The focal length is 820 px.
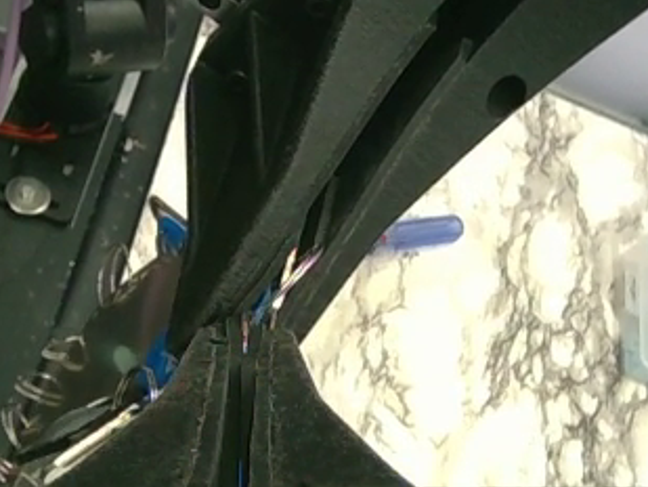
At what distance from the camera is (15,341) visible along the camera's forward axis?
513 millimetres

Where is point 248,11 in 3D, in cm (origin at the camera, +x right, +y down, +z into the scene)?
(-1.7, -5.3, 18.7)

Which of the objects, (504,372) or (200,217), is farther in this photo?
(504,372)

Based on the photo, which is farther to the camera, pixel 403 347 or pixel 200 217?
pixel 403 347

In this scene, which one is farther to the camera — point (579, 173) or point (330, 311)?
point (579, 173)

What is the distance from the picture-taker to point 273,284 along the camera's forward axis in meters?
0.159

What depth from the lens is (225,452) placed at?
0.090 metres

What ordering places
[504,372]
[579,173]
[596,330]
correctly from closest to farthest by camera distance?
[504,372], [596,330], [579,173]

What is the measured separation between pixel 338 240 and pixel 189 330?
0.110 ft

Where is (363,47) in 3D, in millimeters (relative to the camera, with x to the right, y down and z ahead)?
(7, -37, 155)

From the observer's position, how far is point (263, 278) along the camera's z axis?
15.8cm

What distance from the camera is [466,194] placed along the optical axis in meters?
0.730

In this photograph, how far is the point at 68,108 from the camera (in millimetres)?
570

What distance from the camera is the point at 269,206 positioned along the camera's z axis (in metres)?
0.155

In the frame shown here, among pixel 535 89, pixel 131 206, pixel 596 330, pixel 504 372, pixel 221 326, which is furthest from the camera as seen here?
pixel 596 330

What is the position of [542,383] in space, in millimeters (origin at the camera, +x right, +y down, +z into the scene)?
(173, 111, 664)

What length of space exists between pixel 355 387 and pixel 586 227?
0.306 meters

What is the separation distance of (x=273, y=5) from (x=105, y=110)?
0.436 m

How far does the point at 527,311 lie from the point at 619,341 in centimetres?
9.4

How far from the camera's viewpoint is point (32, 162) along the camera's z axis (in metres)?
0.569

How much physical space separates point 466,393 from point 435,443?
0.052 metres

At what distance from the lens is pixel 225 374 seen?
0.115 m

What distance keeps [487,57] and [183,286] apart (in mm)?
76
